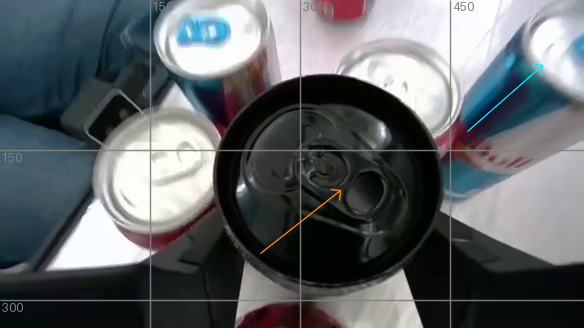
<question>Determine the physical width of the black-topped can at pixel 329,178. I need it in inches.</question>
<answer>2.3</answer>
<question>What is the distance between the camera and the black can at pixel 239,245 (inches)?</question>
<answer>3.0</answer>
